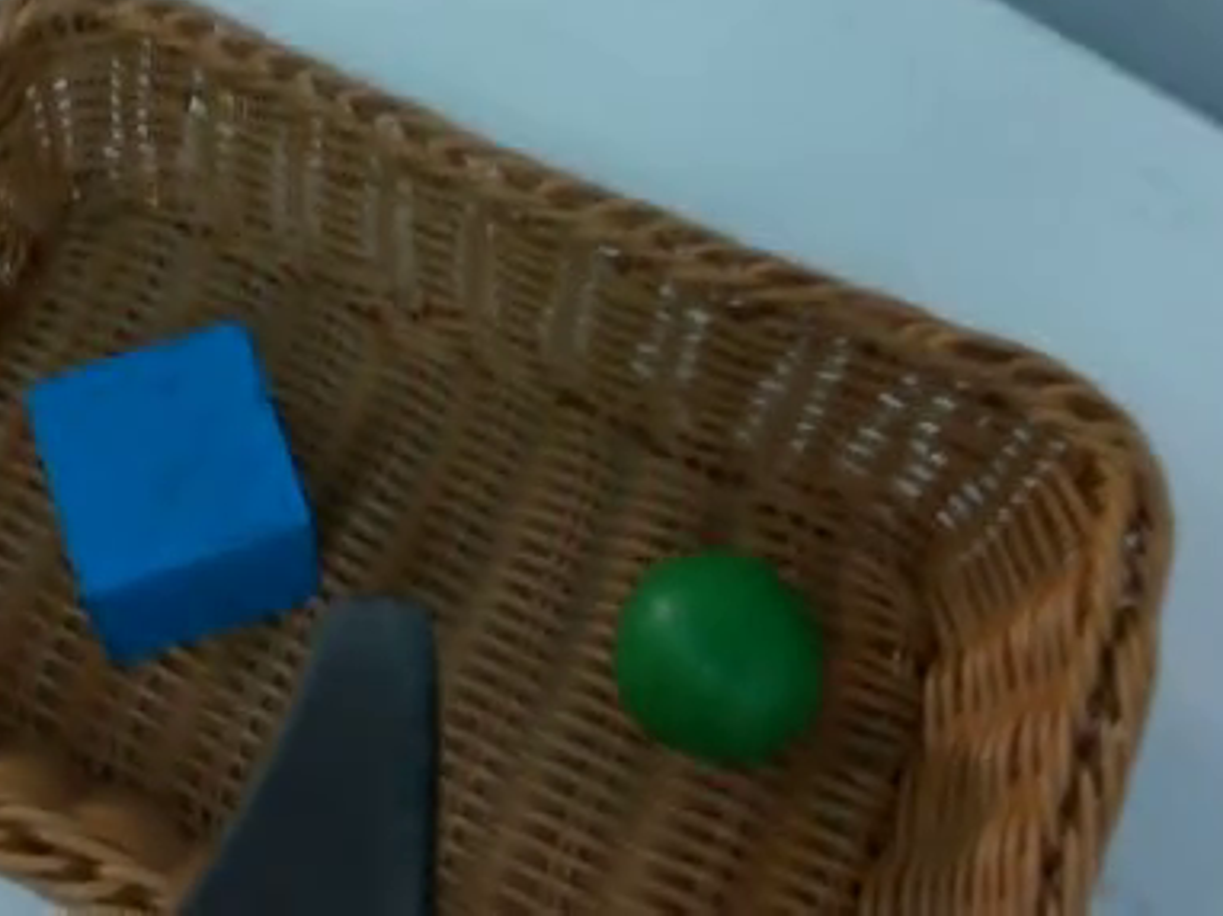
The blue cube near x=161, y=443 has a width of 0.049 m.
The green ball near x=715, y=651 measures 0.042 m across.
Measured in 3D, the distance from the blue cube near x=161, y=443 to the basket near x=545, y=389 is 0.108 m.
